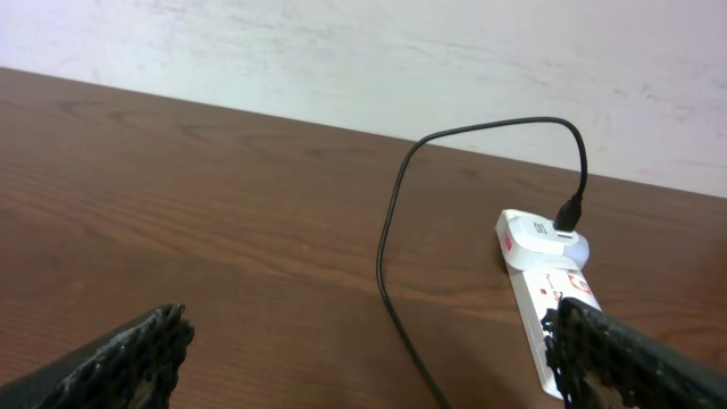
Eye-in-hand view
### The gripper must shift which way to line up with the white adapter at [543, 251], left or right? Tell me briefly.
Right for the white adapter.

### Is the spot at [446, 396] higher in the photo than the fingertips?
No.

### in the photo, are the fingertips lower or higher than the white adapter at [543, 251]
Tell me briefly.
The fingertips are lower in the photo.

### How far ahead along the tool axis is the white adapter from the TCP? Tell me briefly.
The white adapter: 20.1 cm.

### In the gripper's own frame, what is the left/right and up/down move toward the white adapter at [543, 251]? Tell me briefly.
The gripper should go 15.8 cm right and 10.0 cm down.

